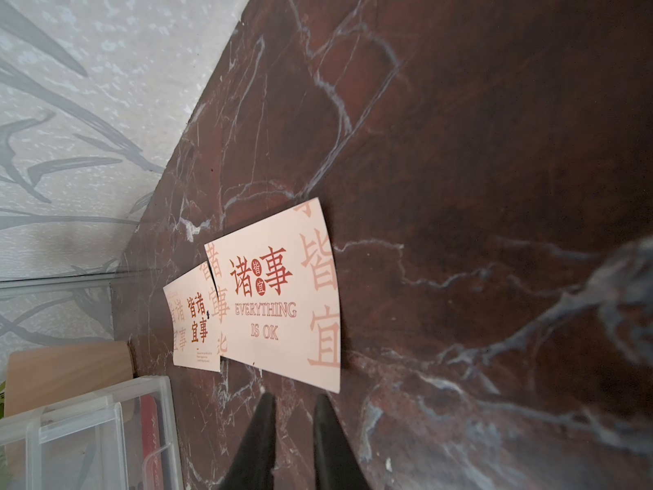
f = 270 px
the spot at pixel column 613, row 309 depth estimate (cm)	8.3
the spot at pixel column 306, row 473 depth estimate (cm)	16.6
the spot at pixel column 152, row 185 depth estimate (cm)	42.6
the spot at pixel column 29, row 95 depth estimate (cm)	23.7
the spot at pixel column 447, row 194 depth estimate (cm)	10.9
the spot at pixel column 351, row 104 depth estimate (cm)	13.6
